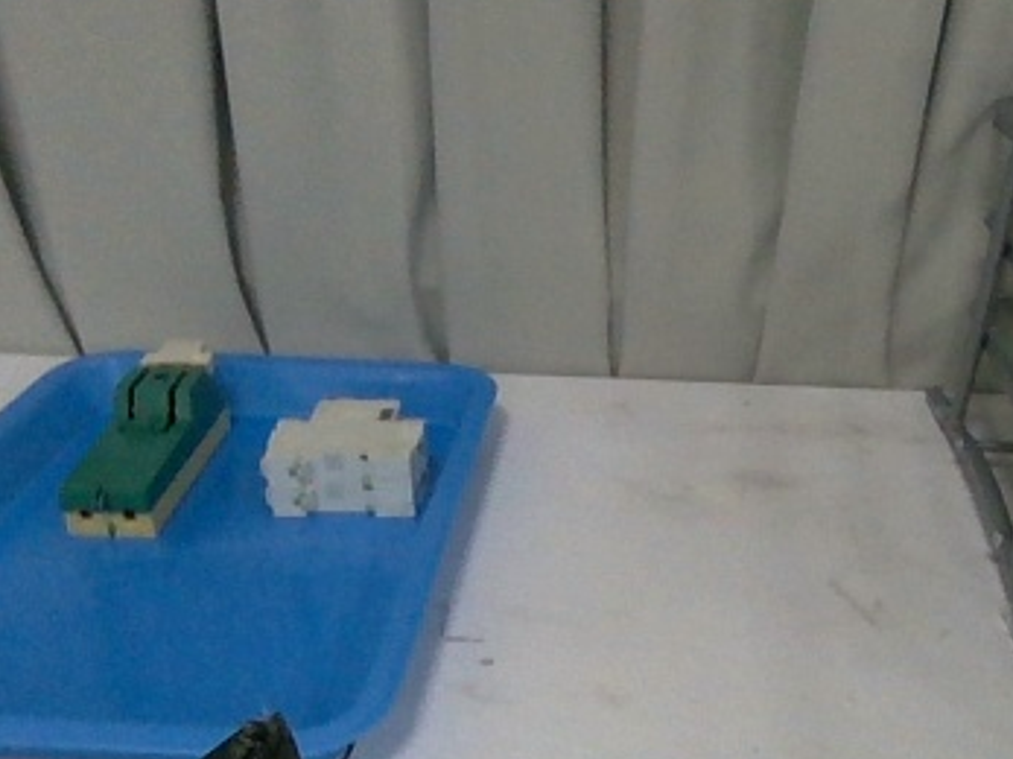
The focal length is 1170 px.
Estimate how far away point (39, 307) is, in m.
0.74
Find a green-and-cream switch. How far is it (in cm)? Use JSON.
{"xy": [141, 451], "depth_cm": 60.3}
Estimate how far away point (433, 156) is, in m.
0.68
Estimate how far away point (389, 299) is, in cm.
72.3
